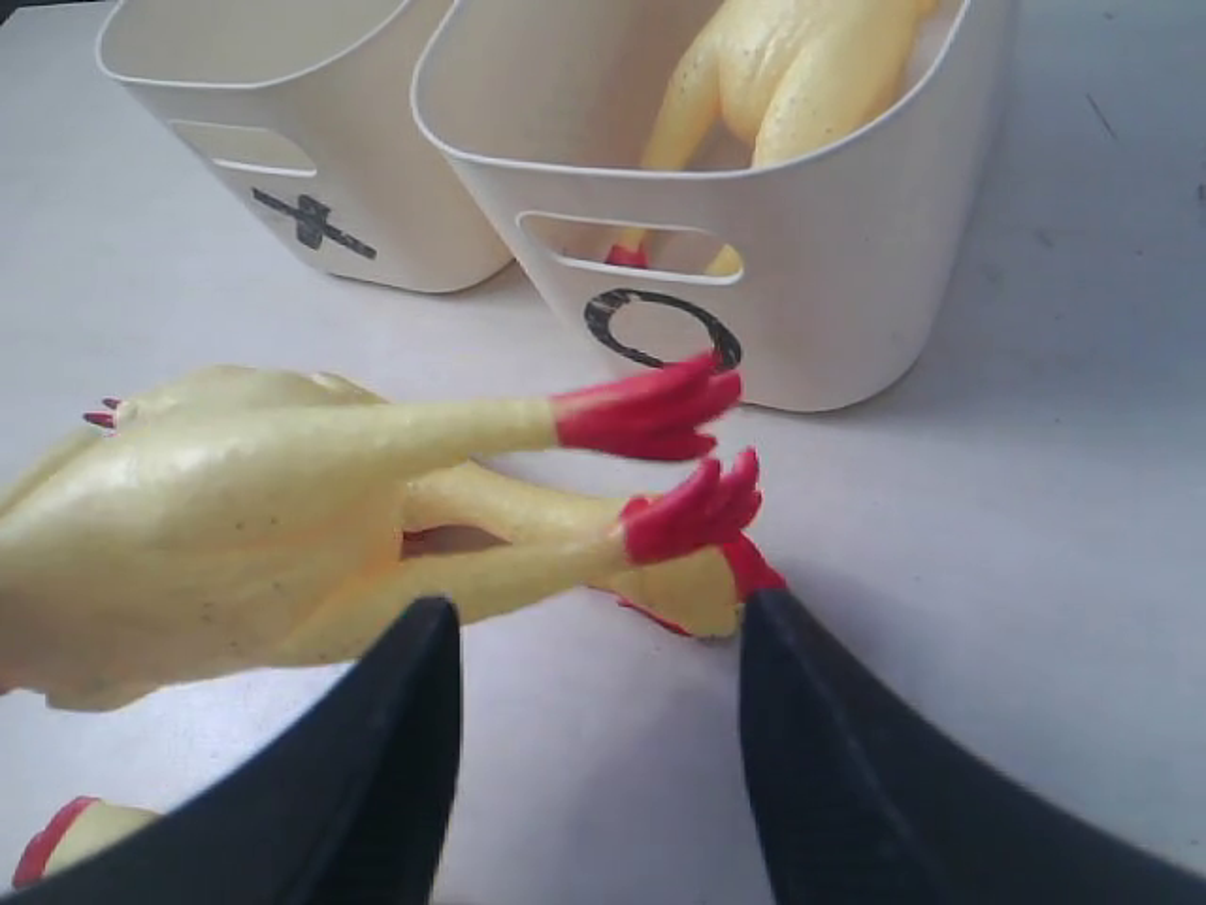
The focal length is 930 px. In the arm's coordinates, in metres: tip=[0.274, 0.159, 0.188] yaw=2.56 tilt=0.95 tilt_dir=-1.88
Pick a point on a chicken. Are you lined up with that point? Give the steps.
Chicken: pixel (211, 538)
Going straight down, the gripper lands at: (814, 850)
Error right in the image ≈ -0.093 m
Error up in the image ≈ 0.041 m
Image right, in the arm's axes = (cos(yaw), sin(yaw)) = (cos(2.56), sin(2.56)) = (-0.836, 0.549)
Image up, in the arm's axes = (-sin(yaw), cos(yaw)) = (-0.549, -0.836)
Move = error right × image right + error up × image up = -0.093 × (-0.836, 0.549) + 0.041 × (-0.549, -0.836) = (0.055, -0.085) m
Target = tip + move = (0.274, 0.159) + (0.055, -0.085) = (0.329, 0.074) m
Distance to move = √(0.055² + (-0.085)²) = 0.101 m
Lined up (within 0.02 m)? 0.101 ≥ 0.02, so no
